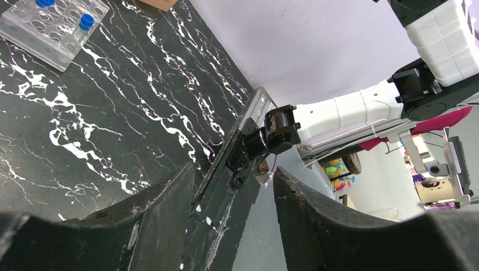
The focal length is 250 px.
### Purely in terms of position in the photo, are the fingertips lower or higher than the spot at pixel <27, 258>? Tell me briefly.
In the photo, the fingertips appear higher than the spot at pixel <27, 258>.

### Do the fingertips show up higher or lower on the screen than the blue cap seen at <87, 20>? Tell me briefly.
In the 2D image, the fingertips appear lower than the blue cap seen at <87, 20>.

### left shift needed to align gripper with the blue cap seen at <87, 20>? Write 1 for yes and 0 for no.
1

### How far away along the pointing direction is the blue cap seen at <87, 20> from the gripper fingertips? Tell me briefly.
The blue cap seen at <87, 20> is 21 centimeters ahead.

